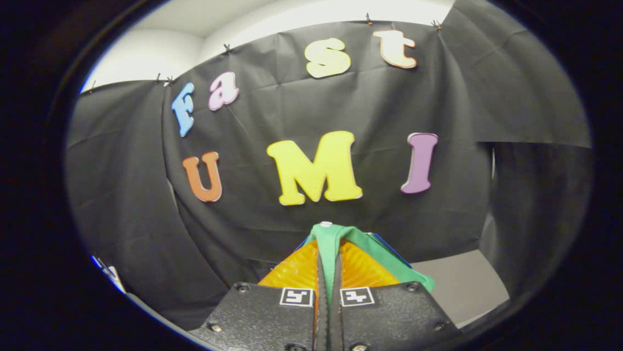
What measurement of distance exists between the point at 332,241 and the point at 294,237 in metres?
0.767

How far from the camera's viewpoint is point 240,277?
1.022 m

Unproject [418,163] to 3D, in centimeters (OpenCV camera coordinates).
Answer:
(43.2, -5.5, 62.9)

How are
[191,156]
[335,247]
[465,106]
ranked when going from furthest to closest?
[191,156] → [465,106] → [335,247]

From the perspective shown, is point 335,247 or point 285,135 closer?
point 335,247

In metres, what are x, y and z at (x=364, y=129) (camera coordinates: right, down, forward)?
(0.201, -0.202, 0.636)

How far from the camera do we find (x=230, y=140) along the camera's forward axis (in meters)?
0.769

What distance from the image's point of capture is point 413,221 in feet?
2.259

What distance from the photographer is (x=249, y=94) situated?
0.699m

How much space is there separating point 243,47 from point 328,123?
0.696 metres

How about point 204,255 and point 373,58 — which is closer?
point 373,58

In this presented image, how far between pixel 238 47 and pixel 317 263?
108.0cm

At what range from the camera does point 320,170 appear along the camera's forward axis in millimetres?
713

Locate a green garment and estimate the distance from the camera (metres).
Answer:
[334, 238], 0.126 metres

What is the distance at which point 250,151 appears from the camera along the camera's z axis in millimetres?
758

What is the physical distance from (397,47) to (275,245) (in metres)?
1.256

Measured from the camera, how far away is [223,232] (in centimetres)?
93.3

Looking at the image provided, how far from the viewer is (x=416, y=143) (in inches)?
24.02
